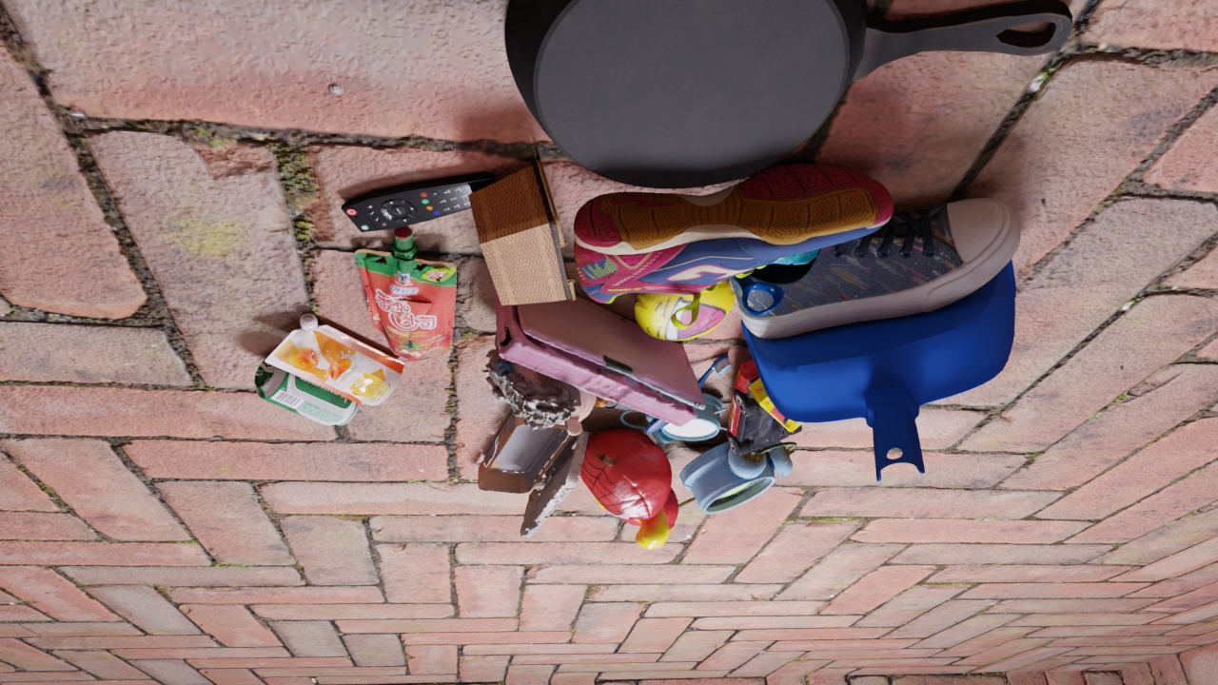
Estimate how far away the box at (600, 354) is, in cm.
80.8
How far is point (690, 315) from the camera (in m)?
0.775
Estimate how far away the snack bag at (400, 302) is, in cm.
76.8
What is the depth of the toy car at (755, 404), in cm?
95.1
